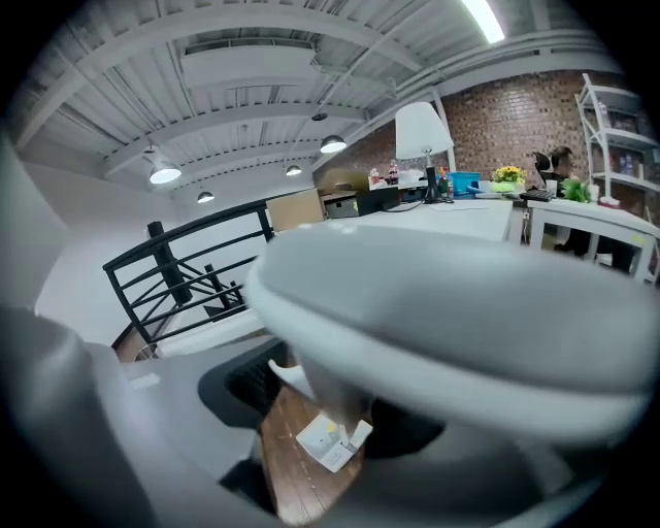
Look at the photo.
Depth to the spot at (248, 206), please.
106.2 cm
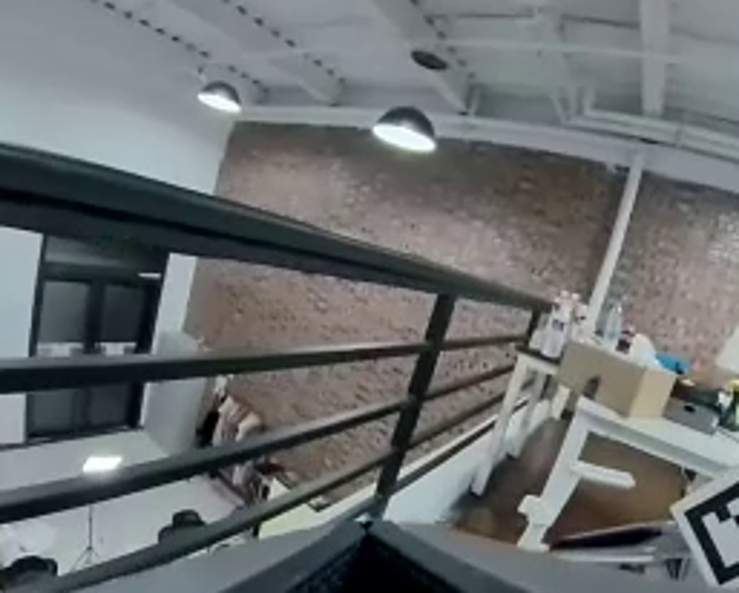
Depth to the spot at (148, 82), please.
509.4 cm
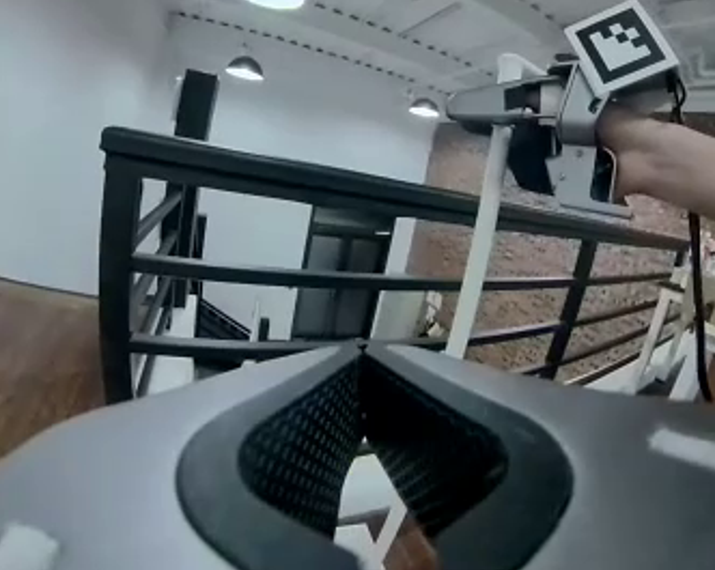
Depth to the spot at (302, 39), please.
439.7 cm
